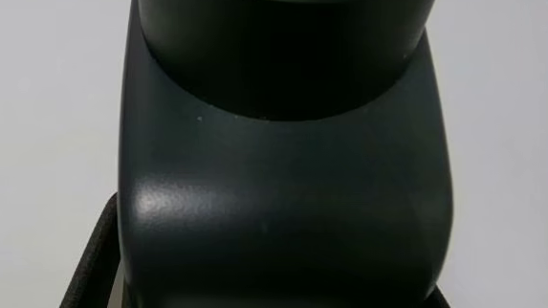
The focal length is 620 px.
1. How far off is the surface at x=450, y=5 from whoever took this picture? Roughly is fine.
19 in
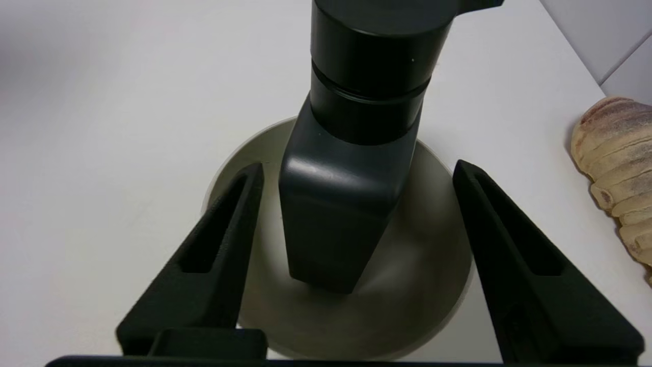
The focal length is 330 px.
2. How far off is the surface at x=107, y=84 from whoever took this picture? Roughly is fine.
10 in
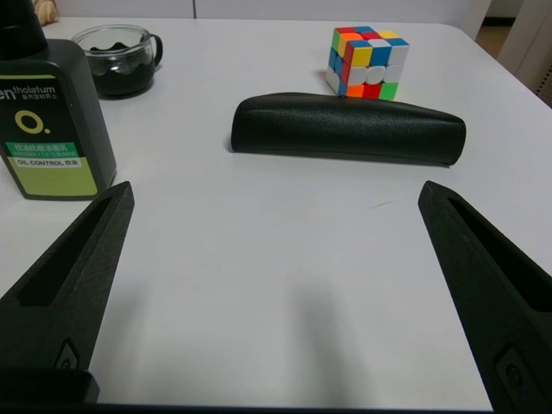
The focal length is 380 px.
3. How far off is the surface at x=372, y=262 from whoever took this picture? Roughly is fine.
9 in
